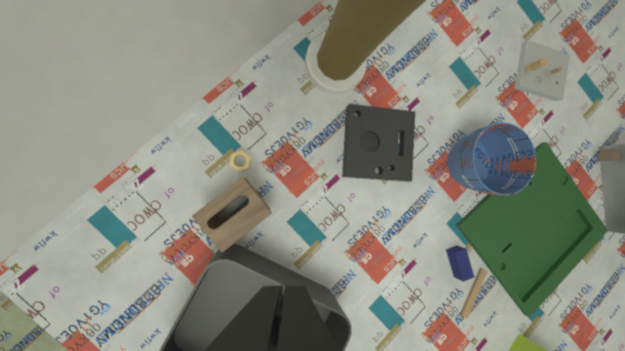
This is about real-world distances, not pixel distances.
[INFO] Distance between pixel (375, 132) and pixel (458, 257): 0.23 m
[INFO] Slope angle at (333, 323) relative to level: 90°
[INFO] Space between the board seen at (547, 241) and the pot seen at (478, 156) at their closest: 0.02 m
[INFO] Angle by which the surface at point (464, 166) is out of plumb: 4°
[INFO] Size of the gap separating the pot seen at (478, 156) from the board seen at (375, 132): 0.06 m
